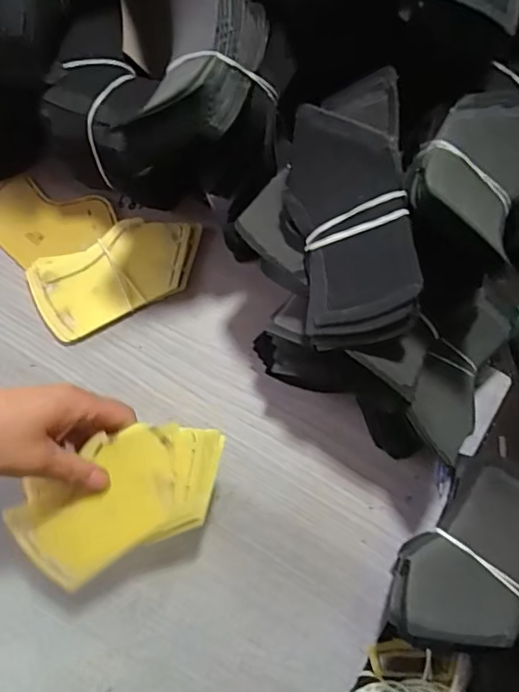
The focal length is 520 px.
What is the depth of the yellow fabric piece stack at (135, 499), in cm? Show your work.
Opposite edges: (19, 546), (225, 439)
Actual size ≈ 17.1 cm
Apparent size = sqrt((225 - 19)^2 + (546 - 439)^2) = 232 px
Depth = focal length * actual size / apparent size = 520 * 17.1 / 232 = 38.3 cm
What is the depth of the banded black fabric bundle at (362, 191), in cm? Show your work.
Opposite edges: (334, 94), (366, 345)
Actual size ≈ 16.7 cm
Apparent size = sqrt((366 - 334)^2 + (345 - 94)^2) = 253 px
Depth = focal length * actual size / apparent size = 520 * 16.7 / 253 = 34.3 cm
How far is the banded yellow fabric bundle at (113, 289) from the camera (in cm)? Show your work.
Opposite edges: (36, 310), (202, 231)
Actual size ≈ 16.6 cm
Apparent size = sqrt((202 - 36)^2 + (310 - 231)^2) = 184 px
Depth = focal length * actual size / apparent size = 520 * 16.6 / 184 = 46.9 cm
